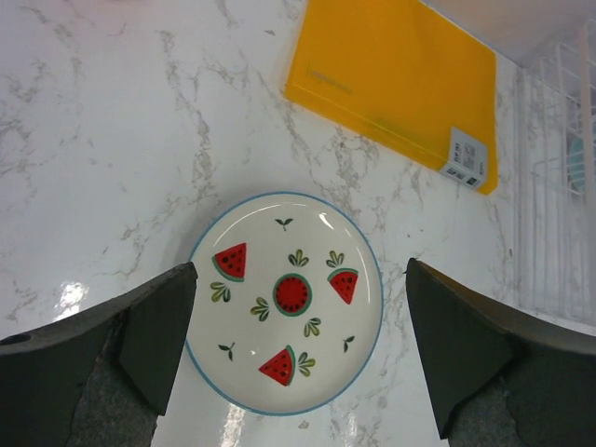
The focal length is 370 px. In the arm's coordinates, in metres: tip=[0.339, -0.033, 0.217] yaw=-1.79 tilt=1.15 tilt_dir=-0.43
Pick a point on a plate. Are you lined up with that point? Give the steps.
Plate: pixel (284, 302)
Spot straight below the gripper: (207, 291)
Gap right in the picture ≈ 0.075 m
Gap up in the picture ≈ -0.008 m
Picture right, in the arm's axes = (cos(yaw), sin(yaw)) = (cos(-1.79), sin(-1.79)) = (-0.217, -0.976)
Picture up, in the arm's axes = (-sin(yaw), cos(yaw)) = (0.976, -0.217)
Move = gap right × picture right + gap up × picture up = 0.075 × (-0.217, -0.976) + (-0.008) × (0.976, -0.217) = (-0.024, -0.071) m
New position = tip + move = (0.339, -0.033) + (-0.024, -0.071) = (0.315, -0.104) m
Length of the move = √((-0.024)² + (-0.071)²) = 0.075 m
Lined up (within 0.02 m)? 0.075 ≥ 0.02, so no
